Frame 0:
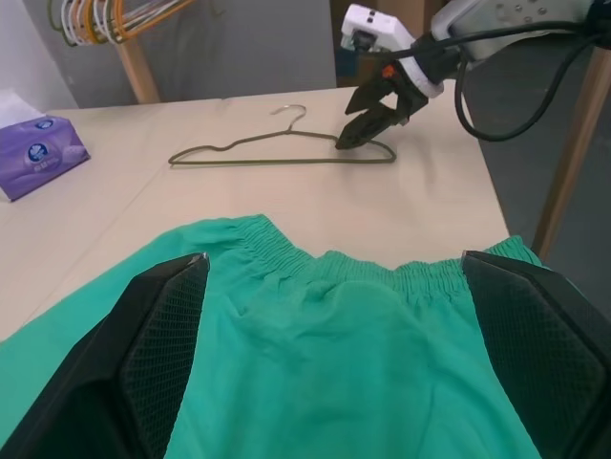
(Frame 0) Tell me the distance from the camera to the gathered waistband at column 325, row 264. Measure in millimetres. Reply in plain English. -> 271 millimeters or so.
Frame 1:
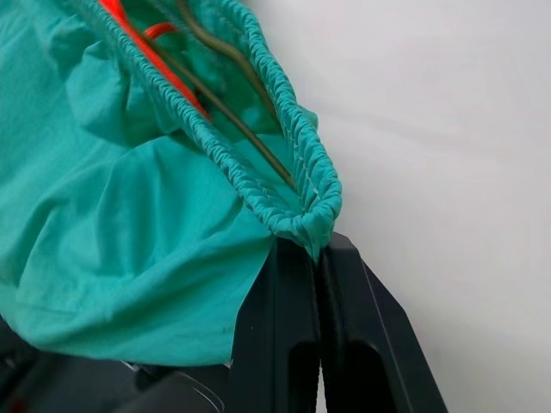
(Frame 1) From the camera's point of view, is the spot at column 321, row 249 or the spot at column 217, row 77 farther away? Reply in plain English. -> the spot at column 217, row 77
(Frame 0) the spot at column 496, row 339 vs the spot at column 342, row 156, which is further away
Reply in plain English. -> It would be the spot at column 342, row 156.
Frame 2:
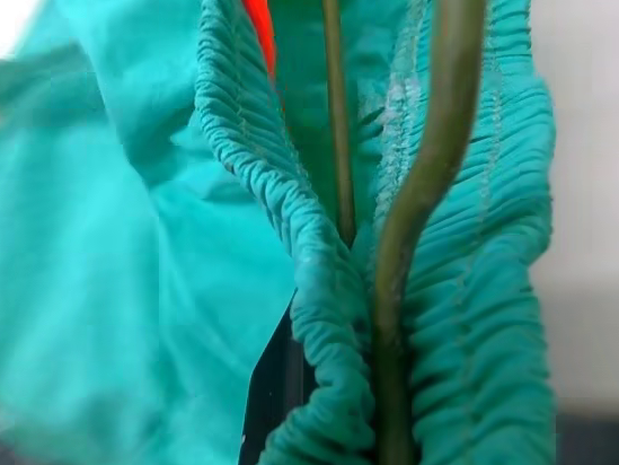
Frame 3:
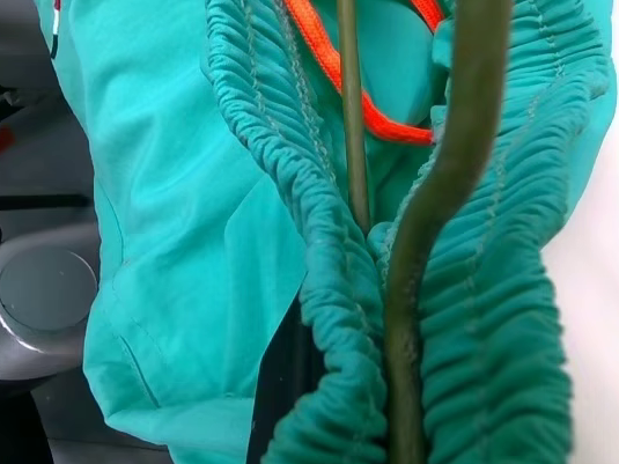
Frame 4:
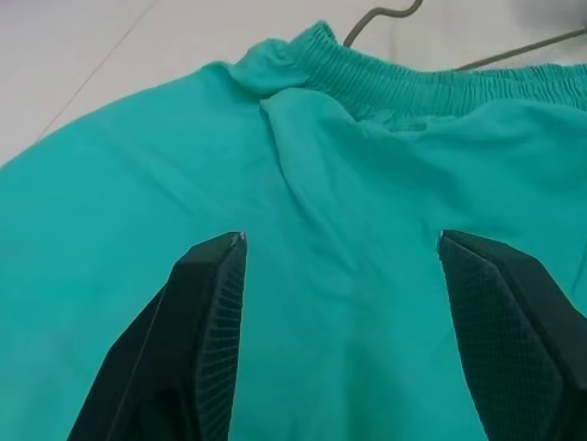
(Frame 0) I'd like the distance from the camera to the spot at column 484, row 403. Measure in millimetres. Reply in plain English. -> The spot at column 484, row 403 sits about 182 millimeters away.
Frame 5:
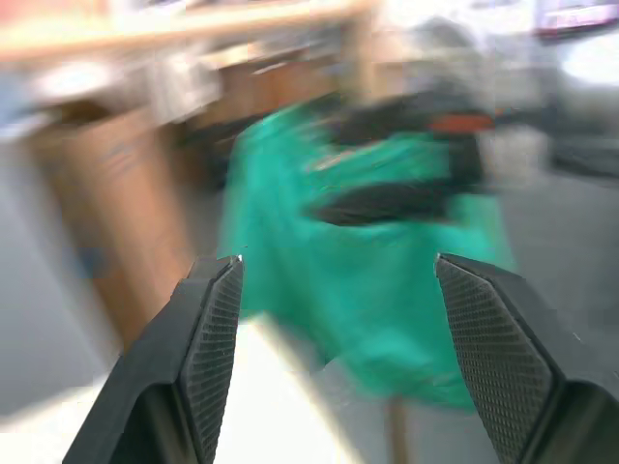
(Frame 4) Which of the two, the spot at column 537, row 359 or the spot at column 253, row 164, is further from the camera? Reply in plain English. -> The spot at column 253, row 164 is the farther one.
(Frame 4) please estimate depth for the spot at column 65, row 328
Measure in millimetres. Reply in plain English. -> Looks like 196 millimeters.
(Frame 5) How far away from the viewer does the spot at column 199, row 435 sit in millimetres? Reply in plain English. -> Roughly 67 millimeters.
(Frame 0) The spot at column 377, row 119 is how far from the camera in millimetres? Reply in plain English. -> The depth is 392 millimeters.
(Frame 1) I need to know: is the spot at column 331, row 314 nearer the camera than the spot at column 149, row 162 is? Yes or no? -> yes
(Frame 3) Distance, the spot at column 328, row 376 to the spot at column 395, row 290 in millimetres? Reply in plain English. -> Roughly 15 millimeters in a straight line.
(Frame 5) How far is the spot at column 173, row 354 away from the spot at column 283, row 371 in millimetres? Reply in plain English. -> Straight line: 303 millimeters.
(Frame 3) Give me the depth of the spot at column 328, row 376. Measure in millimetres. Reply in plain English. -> It's about 60 millimeters away.
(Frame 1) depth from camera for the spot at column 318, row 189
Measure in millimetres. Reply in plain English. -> The depth is 78 millimeters.
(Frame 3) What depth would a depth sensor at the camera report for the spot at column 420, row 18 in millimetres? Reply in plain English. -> Roughly 117 millimeters.
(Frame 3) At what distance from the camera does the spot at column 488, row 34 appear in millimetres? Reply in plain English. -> Somewhere near 58 millimeters.
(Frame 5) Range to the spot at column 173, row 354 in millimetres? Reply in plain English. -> It's about 63 millimeters away.
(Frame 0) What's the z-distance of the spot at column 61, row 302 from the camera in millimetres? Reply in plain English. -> Around 294 millimeters.
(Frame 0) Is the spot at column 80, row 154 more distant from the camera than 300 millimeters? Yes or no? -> yes
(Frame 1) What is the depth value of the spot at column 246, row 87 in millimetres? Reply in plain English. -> It's about 131 millimeters away.
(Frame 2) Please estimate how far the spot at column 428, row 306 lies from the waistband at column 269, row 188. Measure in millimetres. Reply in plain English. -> I'd say 34 millimeters.
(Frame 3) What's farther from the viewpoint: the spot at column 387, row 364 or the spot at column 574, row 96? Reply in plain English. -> The spot at column 574, row 96 is farther.
